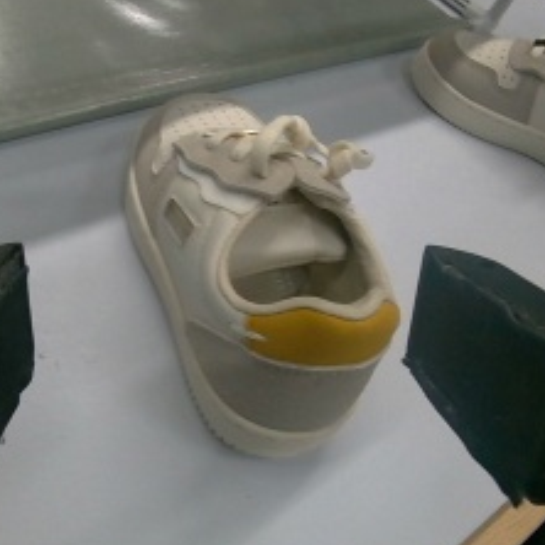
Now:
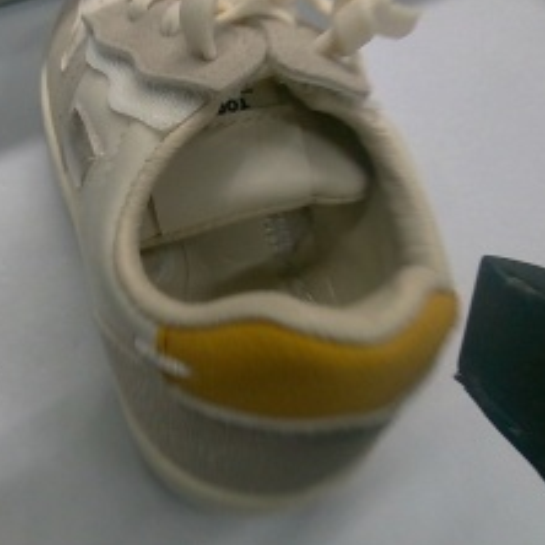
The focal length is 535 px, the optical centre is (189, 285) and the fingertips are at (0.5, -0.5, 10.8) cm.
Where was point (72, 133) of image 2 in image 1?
[164, 212]
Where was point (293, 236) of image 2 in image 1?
[295, 285]
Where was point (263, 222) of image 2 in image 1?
[276, 275]
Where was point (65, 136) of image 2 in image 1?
[159, 214]
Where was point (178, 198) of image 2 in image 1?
[241, 253]
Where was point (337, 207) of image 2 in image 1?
[329, 264]
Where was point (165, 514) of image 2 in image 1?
[218, 461]
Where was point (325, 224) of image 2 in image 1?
[319, 276]
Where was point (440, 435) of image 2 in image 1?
[396, 418]
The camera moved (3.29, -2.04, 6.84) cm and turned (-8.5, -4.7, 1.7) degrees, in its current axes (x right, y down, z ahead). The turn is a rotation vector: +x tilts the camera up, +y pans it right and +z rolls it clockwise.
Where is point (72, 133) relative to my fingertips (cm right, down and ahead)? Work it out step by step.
Same point in image 1: (164, 212)
Lens distortion: small
Without the rotation = (164, 212) rotated by (8.5, 4.7, -1.7) degrees = (204, 129)
Shift in x = 204 − 72 = 132 px
Pixels from centre = 204 − 189 = 15 px
Depth = (focal length × move right − pixels from centre × move ahead) / shift = (535 × 3.29 − 15 × 6.84) / 132 = (1760.15 − 102.6) / 132 = 1657.55 / 132 = 12.6 cm
Right of the camera = (x − centre x) × depth / focal length = (72 − 189) × 12.6 / 535 = -2.8 cm
Down from the camera = (y − centre y) × depth / focal length = (133 − 285) × 12.6 / 535 = -3.6 cm
From the fingertips = (right, down, depth) − fingertips = (-2.8, -3.6, 12.6) − (0.5, -0.5, 10.8) = (-3.3, -3.1, 1.8) cm
If I closed now, would that point be between the fingertips? no
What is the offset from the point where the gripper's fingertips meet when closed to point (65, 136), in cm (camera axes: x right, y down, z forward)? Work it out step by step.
Same point in image 1: (159, 214)
Lens distortion: small
Without the rotation = (159, 214) rotated by (8.5, 4.7, -1.7) degrees = (199, 131)
Shift in x = 199 − 65 = 134 px
Pixels from centre = 199 − 189 = 10 px
Depth = (focal length × move right − pixels from centre × move ahead) / shift = (535 × 3.29 − 10 × 6.84) / 134 = (1760.15 − 68.4) / 134 = 1691.75 / 134 = 12.6 cm
Right of the camera = (x − centre x) × depth / focal length = (65 − 189) × 12.6 / 535 = -2.9 cm
Down from the camera = (y − centre y) × depth / focal length = (136 − 285) × 12.6 / 535 = -3.5 cm
From the fingertips = (right, down, depth) − fingertips = (-2.9, -3.5, 12.6) − (0.5, -0.5, 10.8) = (-3.4, -3.0, 1.8) cm
If I closed now, would that point be between the fingertips? no
